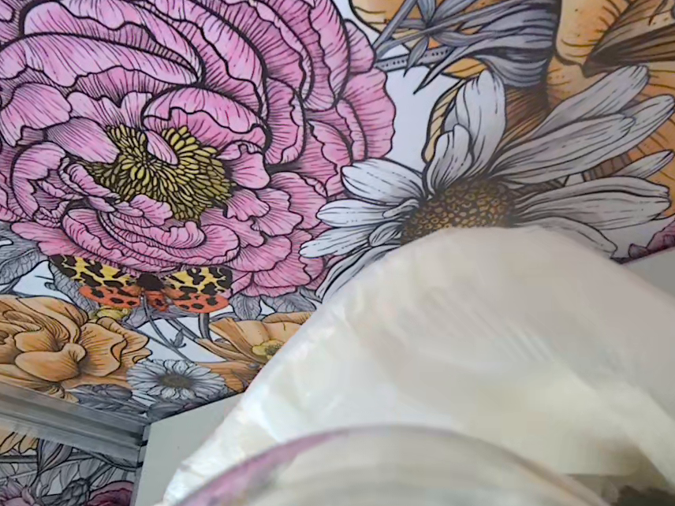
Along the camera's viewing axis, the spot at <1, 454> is sixty-nine centimetres out.
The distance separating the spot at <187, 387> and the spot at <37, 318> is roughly twenty centimetres.
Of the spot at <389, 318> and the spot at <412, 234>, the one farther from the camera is the spot at <412, 234>.
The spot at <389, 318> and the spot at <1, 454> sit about sixty-seven centimetres from each other.
